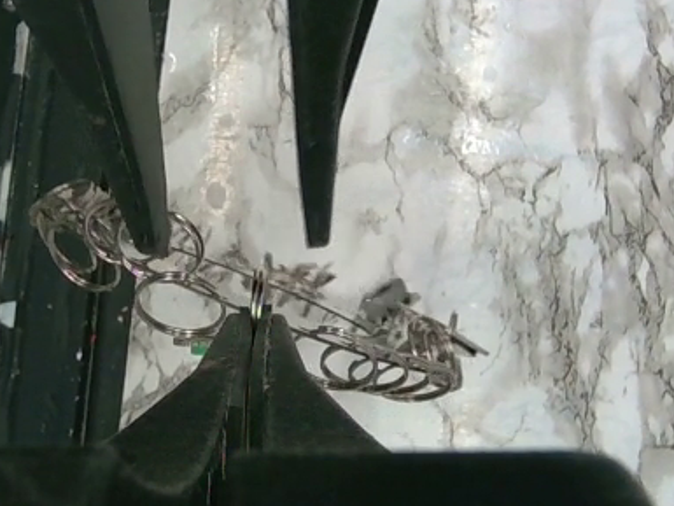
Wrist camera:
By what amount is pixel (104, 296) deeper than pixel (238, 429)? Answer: By about 33.5 cm.
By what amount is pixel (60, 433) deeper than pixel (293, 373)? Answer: By about 31.0 cm.
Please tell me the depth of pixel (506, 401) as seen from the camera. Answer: That's 40.3 cm.
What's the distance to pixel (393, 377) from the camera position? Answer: Maybe 40.5 cm.
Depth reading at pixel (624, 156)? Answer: 40.9 cm.
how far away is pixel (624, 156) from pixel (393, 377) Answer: Somewhere around 18.5 cm.
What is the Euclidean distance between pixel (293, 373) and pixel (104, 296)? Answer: Straight line: 34.6 cm.
